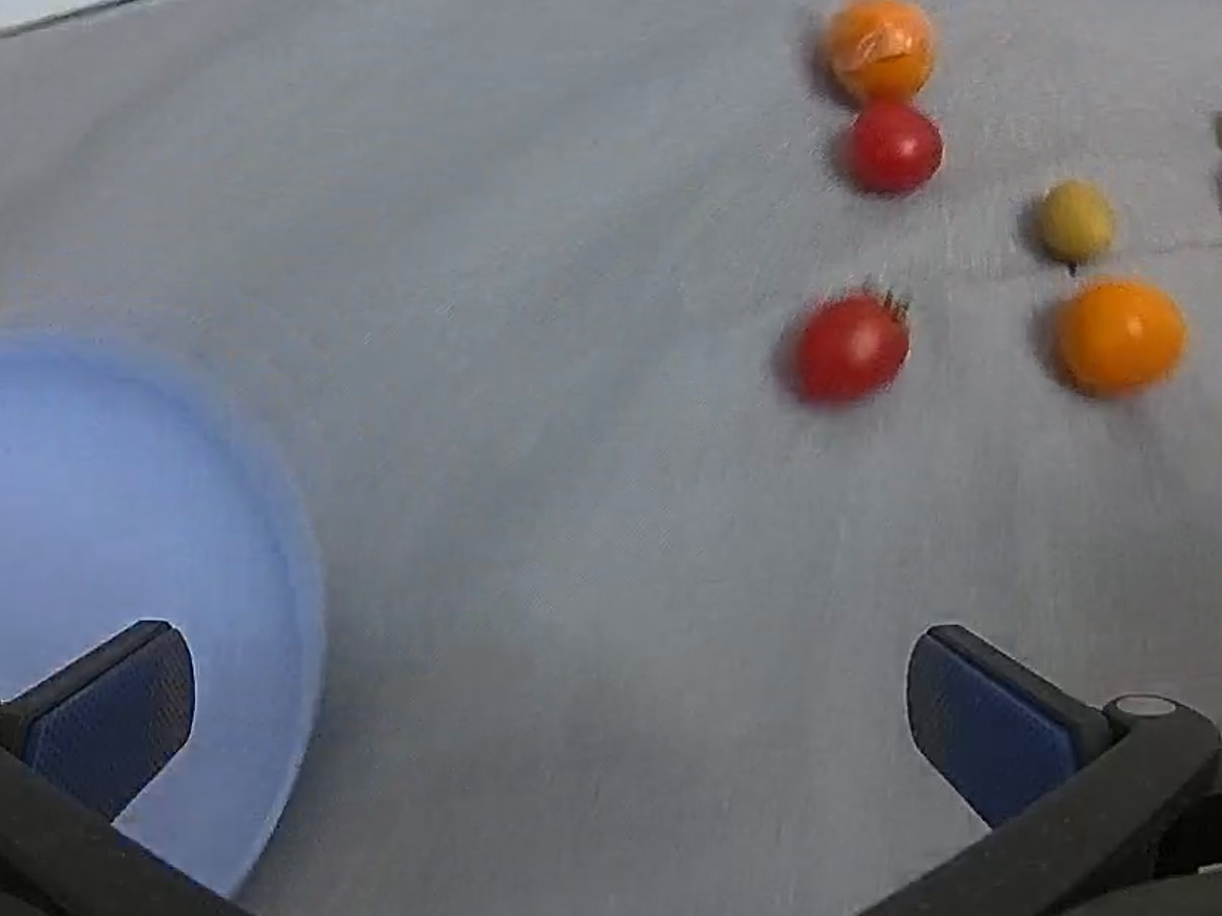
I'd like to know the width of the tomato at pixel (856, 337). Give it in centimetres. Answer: around 3.2 centimetres
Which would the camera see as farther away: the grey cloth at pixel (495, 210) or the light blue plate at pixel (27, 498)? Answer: the grey cloth
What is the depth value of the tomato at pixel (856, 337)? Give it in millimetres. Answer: around 295 millimetres
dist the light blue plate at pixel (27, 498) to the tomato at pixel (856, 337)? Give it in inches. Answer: around 9.5 inches
